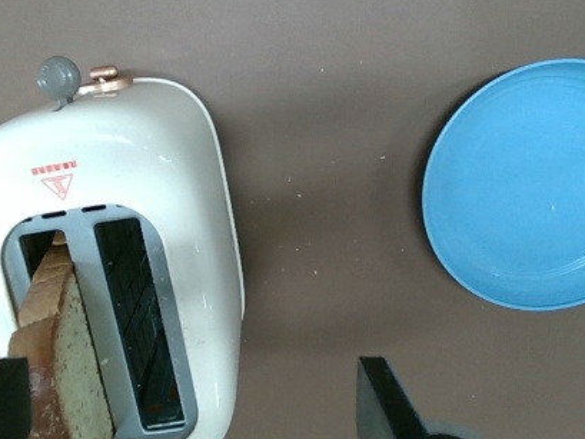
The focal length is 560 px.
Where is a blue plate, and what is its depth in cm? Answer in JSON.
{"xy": [555, 178], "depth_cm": 43.5}
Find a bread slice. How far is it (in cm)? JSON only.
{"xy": [72, 435], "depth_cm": 25.5}
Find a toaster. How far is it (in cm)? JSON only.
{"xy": [113, 166], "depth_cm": 27.9}
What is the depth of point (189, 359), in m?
0.301
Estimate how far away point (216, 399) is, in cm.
31.0
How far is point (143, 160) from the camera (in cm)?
28.0
